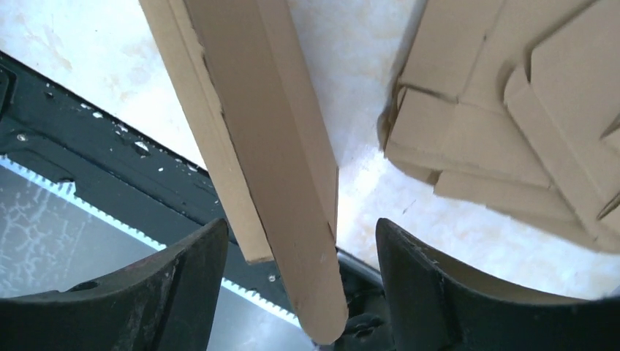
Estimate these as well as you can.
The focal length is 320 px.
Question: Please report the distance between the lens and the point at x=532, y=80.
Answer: Looking through the camera, the point at x=532, y=80 is about 30.1 cm away.

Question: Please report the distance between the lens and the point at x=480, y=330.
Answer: Looking through the camera, the point at x=480, y=330 is about 5.8 cm away.

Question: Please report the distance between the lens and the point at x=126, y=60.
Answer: Looking through the camera, the point at x=126, y=60 is about 35.3 cm away.

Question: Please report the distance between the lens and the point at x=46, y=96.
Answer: Looking through the camera, the point at x=46, y=96 is about 37.0 cm away.

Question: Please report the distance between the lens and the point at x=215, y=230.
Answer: Looking through the camera, the point at x=215, y=230 is about 12.1 cm away.

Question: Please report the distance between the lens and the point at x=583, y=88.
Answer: Looking through the camera, the point at x=583, y=88 is about 30.3 cm away.

